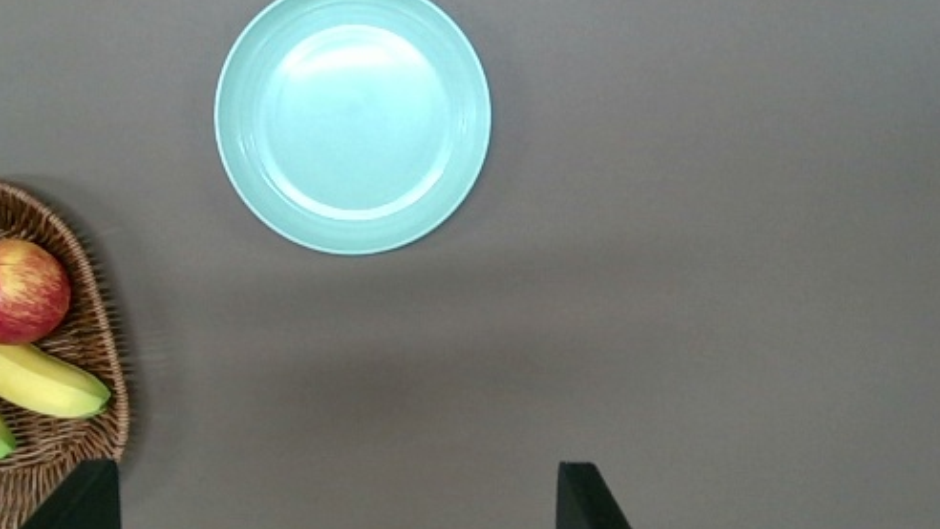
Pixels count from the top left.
Q: From this photo, how wide is the plate seen at (354, 113)? A rough figure will do. Say it as you would aloud.
A: Twenty centimetres
